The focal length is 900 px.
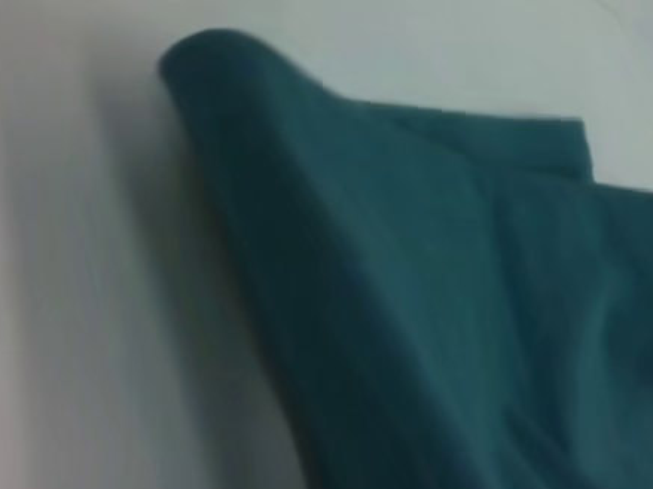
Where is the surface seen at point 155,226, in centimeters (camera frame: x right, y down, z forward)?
(-4.1, -0.4, 21.6)

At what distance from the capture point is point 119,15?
0.233 metres

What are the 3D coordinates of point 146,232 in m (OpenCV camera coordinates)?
(-0.042, -0.003, 0.213)

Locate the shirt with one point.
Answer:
(488, 327)

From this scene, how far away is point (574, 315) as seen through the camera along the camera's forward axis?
0.346 metres

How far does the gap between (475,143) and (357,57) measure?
0.061 m

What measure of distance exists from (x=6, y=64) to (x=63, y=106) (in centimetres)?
1.5

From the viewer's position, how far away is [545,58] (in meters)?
0.427

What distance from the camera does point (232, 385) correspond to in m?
0.217

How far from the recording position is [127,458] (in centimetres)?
18.9

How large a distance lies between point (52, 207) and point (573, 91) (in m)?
0.306

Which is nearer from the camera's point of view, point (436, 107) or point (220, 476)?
point (220, 476)

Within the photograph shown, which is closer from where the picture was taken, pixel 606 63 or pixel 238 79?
pixel 238 79

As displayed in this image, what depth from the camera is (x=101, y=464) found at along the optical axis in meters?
0.185

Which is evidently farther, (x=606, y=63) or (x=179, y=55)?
(x=606, y=63)

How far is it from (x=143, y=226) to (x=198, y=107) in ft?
0.111

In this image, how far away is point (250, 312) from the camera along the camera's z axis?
0.226 meters

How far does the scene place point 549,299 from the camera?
1.111 ft
